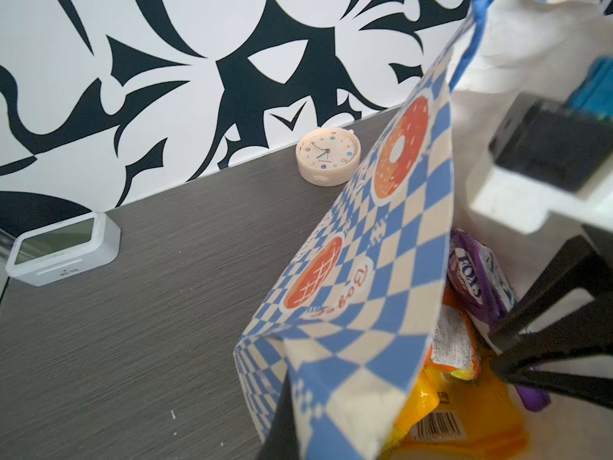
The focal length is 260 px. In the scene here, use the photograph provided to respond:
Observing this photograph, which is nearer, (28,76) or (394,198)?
(394,198)

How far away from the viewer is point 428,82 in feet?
0.331

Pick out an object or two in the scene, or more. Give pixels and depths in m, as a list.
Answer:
- round cream clock (328, 156): 0.484 m

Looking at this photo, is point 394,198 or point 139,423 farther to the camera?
point 139,423

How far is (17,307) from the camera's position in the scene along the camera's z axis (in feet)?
1.298

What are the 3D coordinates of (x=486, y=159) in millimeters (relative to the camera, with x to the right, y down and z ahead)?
(72, -27, 102)

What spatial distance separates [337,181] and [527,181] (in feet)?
1.264

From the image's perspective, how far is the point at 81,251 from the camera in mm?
392

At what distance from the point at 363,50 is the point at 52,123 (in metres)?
0.570

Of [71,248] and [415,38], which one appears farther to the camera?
[415,38]

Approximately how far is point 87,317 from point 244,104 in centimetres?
42.1

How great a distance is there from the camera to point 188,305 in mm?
372

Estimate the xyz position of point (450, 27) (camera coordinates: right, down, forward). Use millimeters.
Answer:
(326, -429, 565)

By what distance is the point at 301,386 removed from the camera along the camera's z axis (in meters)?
0.064

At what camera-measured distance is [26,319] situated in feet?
1.259

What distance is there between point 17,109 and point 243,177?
1.120ft

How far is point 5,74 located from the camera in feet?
1.135

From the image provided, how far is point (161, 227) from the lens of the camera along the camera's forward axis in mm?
460
